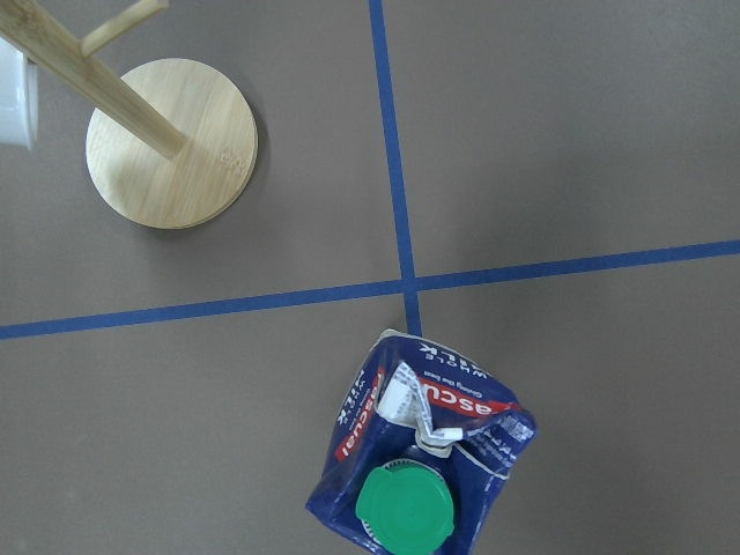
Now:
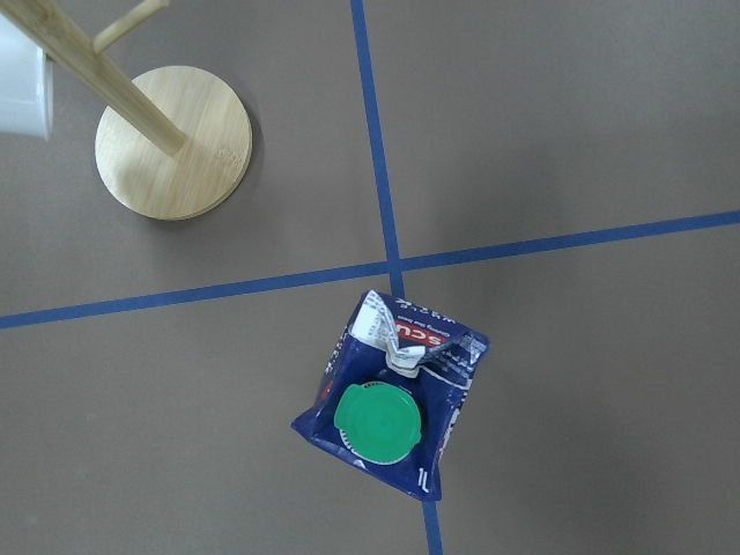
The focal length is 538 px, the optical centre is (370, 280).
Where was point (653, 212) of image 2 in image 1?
[690, 234]
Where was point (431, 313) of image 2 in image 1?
[460, 365]
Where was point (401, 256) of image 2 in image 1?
[417, 274]
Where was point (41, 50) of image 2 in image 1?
[21, 54]
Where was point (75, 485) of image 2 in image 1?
[66, 509]
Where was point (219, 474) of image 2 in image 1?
[218, 503]
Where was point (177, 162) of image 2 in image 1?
[175, 166]
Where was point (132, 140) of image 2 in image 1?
[126, 140]
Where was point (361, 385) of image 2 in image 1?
[386, 467]
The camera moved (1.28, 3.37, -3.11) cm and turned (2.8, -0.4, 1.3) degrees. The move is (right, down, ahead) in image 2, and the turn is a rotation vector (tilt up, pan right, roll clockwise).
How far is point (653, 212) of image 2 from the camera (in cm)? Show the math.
Match in image 1: (690, 234)
Lens distortion: small
With the camera's turn undone = (690, 234) rotated by (-2.8, 0.4, -1.3) degrees = (693, 253)
Disparity in y = 253 - 212 = 41 px
Pixels from centre = 253 - 280 = -27 px
Depth = (focal length * move down - pixels from centre * move ahead) / disparity = (538 * 3.37 - (-27) * (-3.11)) / 41 = (1813.06 - 83.97) / 41 = 1729.09 / 41 = 42.2 cm
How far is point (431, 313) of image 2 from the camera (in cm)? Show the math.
Match in image 1: (460, 365)
Lens distortion: small
With the camera's turn undone = (460, 365) rotated by (-2.8, 0.4, -1.3) degrees = (467, 390)
Disparity in y = 390 - 313 = 77 px
Pixels from centre = 390 - 280 = 110 px
Depth = (focal length * move down - pixels from centre * move ahead) / disparity = (538 * 3.37 - 110 * (-3.11)) / 77 = (1813.06 - (-342.1)) / 77 = 2155.16 / 77 = 28.0 cm
